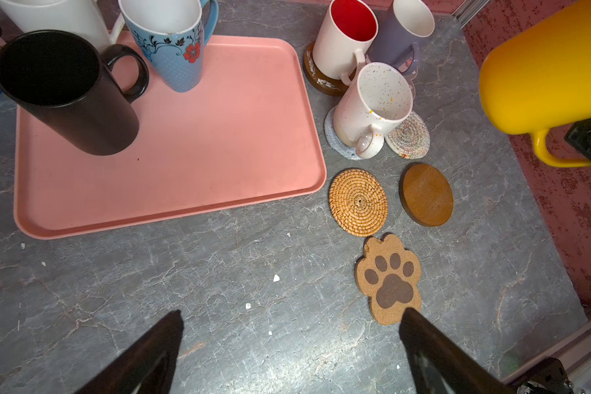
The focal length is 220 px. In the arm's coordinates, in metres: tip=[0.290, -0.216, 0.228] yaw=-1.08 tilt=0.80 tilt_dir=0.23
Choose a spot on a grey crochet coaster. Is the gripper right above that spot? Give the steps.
Grey crochet coaster: at (333, 136)
Where the gripper would land: (248, 286)
Offset right in the image ≈ 0.134 m
Offset up in the image ≈ 0.222 m
Image right, in the arm's axes = (cos(yaw), sin(yaw)) = (cos(-1.08), sin(-1.08)) = (0.471, -0.882)
Image up, in the arm's axes = (-sin(yaw), cos(yaw)) = (0.882, 0.471)
Move = offset right × image right + offset up × image up = 0.134 × (0.471, -0.882) + 0.222 × (0.882, 0.471) = (0.259, -0.014) m
Goal = tip + move = (0.290, -0.216) + (0.259, -0.014) = (0.549, -0.230) m
Distance to move = √(0.259² + (-0.014)²) = 0.259 m
Lined up (within 0.02 m)? 0.259 ≥ 0.02, so no
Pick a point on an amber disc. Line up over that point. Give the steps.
Amber disc: at (319, 85)
Where the gripper would land: (248, 286)
Offset right in the image ≈ 0.109 m
Offset up in the image ≈ 0.312 m
Image right, in the arm's axes = (cos(yaw), sin(yaw)) = (cos(-1.08), sin(-1.08)) = (0.471, -0.882)
Image up, in the arm's axes = (-sin(yaw), cos(yaw)) = (0.882, 0.471)
Move = offset right × image right + offset up × image up = 0.109 × (0.471, -0.882) + 0.312 × (0.882, 0.471) = (0.327, 0.051) m
Goal = tip + move = (0.290, -0.216) + (0.327, 0.051) = (0.617, -0.165) m
Distance to move = √(0.327² + 0.051²) = 0.331 m
Lined up before moving (within 0.02 m)? 0.331 ≥ 0.02, so no
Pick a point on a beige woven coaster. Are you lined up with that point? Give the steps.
Beige woven coaster: at (408, 140)
Where the gripper would land: (248, 286)
Offset right in the image ≈ 0.289 m
Offset up in the image ≈ 0.238 m
Image right, in the arm's axes = (cos(yaw), sin(yaw)) = (cos(-1.08), sin(-1.08)) = (0.471, -0.882)
Image up, in the arm's axes = (-sin(yaw), cos(yaw)) = (0.882, 0.471)
Move = offset right × image right + offset up × image up = 0.289 × (0.471, -0.882) + 0.238 × (0.882, 0.471) = (0.346, -0.143) m
Goal = tip + move = (0.290, -0.216) + (0.346, -0.143) = (0.636, -0.359) m
Distance to move = √(0.346² + (-0.143)²) = 0.374 m
Lined up (within 0.02 m)? 0.374 ≥ 0.02, so no
